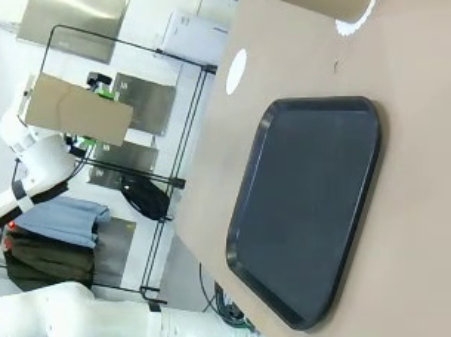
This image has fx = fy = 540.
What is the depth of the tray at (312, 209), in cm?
64.8
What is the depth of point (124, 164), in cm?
439.3
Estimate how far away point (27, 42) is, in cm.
398.5
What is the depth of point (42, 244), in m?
4.078
